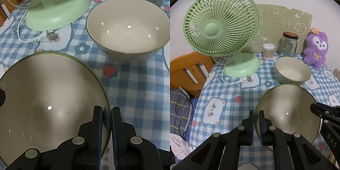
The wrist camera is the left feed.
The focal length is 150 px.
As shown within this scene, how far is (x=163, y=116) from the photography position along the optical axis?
193 mm

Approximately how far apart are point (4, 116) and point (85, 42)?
195mm

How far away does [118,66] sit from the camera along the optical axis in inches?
9.53

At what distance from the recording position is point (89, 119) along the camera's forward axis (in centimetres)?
15.6

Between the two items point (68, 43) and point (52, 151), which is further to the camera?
point (68, 43)

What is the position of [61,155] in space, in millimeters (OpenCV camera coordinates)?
(-13, 36, 70)

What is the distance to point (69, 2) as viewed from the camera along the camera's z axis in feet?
1.034

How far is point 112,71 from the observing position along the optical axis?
0.788ft

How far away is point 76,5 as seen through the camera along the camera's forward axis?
31.0 centimetres

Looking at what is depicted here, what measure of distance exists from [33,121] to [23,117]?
13 mm

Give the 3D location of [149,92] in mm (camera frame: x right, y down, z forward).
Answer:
(98, 13, 212)

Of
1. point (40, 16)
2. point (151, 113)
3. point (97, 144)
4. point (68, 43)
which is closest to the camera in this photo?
point (97, 144)

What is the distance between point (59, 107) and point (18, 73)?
6.2 cm

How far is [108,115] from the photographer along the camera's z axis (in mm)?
116

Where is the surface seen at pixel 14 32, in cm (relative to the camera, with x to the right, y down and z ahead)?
(-18.2, -12.7, 33.4)

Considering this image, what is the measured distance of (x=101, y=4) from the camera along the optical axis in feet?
0.716

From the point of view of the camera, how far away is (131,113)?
0.206 m

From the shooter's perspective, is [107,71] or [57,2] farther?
[57,2]

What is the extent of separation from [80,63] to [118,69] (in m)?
0.120

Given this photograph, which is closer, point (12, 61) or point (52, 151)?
point (52, 151)

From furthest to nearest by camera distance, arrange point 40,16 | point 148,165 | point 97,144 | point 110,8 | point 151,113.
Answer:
1. point 40,16
2. point 110,8
3. point 151,113
4. point 97,144
5. point 148,165

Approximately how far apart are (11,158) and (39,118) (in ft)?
0.202

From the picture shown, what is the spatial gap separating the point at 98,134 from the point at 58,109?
0.099 meters
